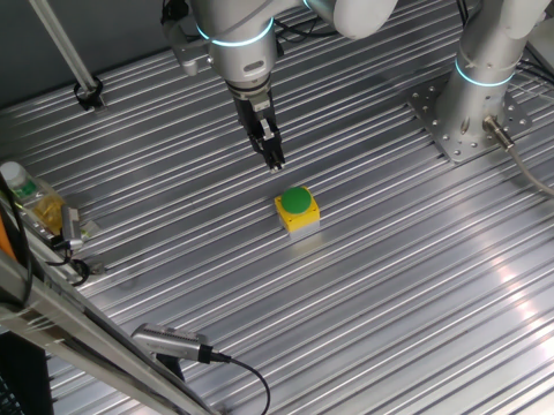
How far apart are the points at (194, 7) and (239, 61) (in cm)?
9.0
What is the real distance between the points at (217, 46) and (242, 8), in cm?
8.2
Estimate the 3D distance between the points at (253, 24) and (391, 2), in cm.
17.5
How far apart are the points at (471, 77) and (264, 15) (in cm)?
53.9
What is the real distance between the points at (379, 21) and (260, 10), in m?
0.149
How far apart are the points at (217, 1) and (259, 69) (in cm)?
13.0
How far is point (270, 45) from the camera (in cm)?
72.8
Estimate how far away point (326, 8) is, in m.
0.633
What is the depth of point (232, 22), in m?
0.651
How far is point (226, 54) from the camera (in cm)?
70.5
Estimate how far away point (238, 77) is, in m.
0.739
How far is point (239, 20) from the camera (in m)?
0.650
